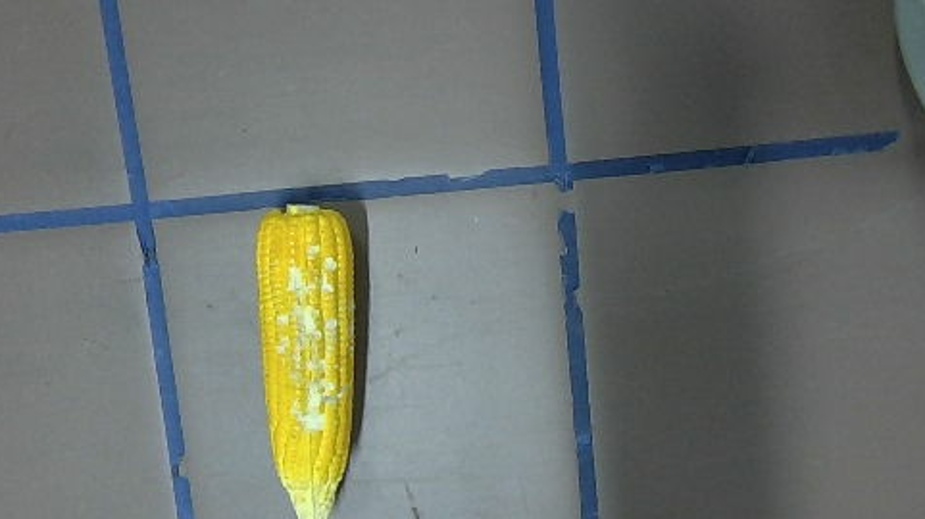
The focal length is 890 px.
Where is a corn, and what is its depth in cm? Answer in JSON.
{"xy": [302, 254], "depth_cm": 45.8}
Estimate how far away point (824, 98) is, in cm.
48.2
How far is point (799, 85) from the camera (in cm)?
48.2
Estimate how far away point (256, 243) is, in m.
0.505
